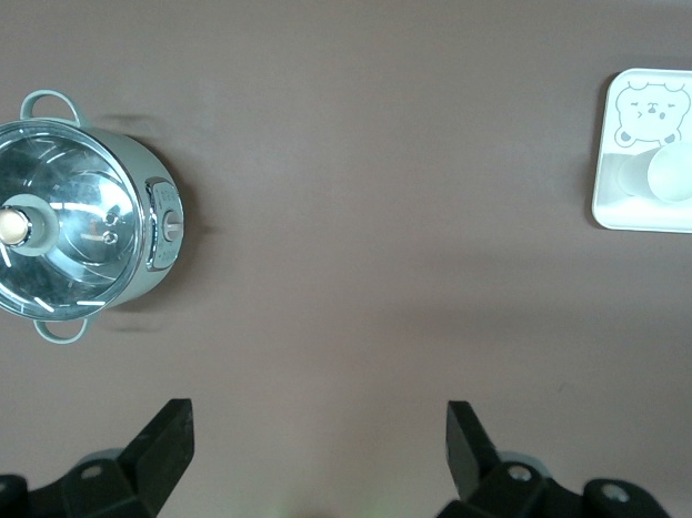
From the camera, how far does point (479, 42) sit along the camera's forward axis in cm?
59.9

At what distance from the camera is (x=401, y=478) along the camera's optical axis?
0.695 meters

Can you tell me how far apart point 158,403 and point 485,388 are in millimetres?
522

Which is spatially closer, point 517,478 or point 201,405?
point 517,478

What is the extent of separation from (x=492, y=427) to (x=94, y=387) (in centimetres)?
64.0

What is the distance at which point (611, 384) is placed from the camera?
0.662 meters

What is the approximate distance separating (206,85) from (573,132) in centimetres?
53.1

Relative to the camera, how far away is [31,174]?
561mm

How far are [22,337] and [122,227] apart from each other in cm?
28.2

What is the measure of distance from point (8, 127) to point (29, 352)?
37.0 cm

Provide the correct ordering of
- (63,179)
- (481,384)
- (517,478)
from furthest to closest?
(481,384)
(63,179)
(517,478)

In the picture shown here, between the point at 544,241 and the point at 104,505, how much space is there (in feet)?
2.124

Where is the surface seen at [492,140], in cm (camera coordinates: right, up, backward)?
(21.0, 17.1, -61.7)

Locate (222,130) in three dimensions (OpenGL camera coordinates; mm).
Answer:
(-179, 187, -625)

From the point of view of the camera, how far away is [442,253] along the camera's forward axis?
0.641 meters

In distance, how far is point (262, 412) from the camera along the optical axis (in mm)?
685

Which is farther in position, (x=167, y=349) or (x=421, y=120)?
(x=167, y=349)

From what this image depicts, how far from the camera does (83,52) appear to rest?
0.615m

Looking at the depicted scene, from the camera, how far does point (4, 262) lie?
21.17 inches

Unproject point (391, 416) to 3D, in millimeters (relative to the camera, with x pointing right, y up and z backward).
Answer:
(72, -250, -680)

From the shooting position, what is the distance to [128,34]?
0.610 meters

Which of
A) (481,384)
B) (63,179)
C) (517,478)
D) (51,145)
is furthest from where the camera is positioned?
(481,384)
